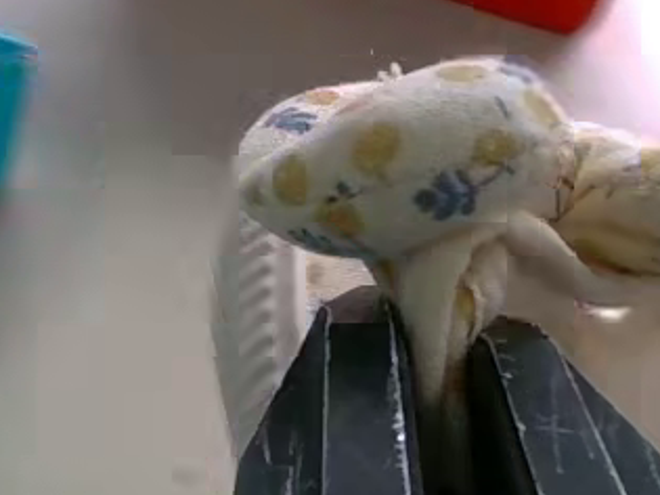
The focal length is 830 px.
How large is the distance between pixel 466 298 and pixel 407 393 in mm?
18

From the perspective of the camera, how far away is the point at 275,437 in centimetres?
7.0

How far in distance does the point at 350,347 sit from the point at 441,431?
0.012m

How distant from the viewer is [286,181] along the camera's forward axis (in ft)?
0.269

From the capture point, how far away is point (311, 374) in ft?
0.247

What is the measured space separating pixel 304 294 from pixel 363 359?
40 mm

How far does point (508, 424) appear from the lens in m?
0.070

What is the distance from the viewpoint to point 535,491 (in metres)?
0.063

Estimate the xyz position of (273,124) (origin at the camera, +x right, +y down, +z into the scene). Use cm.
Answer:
(-0.6, -1.3, 9.0)

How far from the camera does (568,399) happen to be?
7.2 cm

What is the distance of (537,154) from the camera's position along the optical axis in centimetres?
8.2

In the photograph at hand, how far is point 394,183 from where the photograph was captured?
79 mm

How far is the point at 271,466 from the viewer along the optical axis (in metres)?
0.067

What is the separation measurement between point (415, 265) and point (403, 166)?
11 mm

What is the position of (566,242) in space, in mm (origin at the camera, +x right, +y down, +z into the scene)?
(31, -1, 108)

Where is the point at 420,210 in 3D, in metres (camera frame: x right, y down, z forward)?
(0.009, -0.003, 0.080)
